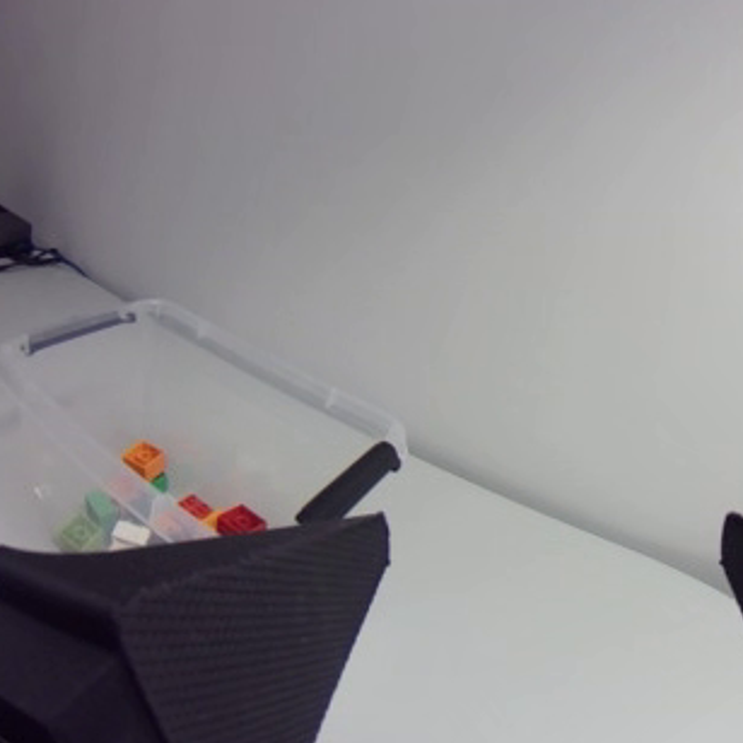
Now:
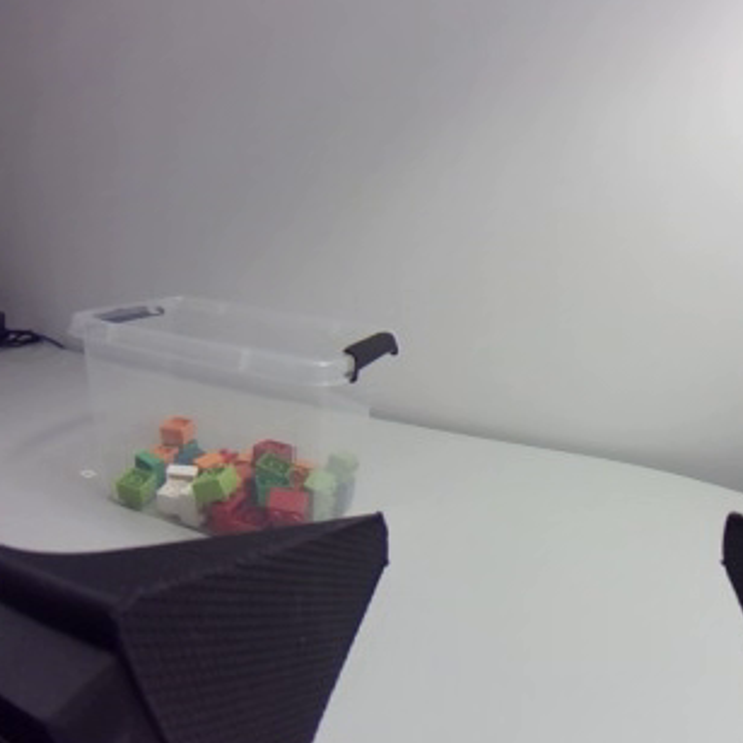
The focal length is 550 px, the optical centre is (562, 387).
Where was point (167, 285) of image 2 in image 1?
[192, 236]
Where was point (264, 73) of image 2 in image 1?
[333, 2]
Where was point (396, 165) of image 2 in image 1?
[476, 149]
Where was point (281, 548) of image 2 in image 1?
on the gripper
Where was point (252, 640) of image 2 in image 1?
on the gripper
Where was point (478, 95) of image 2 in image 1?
[598, 78]
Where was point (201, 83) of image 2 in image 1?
[260, 3]
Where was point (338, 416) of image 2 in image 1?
hidden
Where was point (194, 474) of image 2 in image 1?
hidden
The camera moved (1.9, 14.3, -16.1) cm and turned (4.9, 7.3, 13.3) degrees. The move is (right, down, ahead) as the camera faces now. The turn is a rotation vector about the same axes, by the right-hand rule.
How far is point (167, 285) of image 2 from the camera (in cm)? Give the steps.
Match in image 1: (192, 236)
Lens distortion: too large to triangulate
Depth ≈ 74.2 cm
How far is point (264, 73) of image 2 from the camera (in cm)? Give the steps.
Match in image 1: (333, 2)
Lens distortion: too large to triangulate
Depth ≈ 66.8 cm
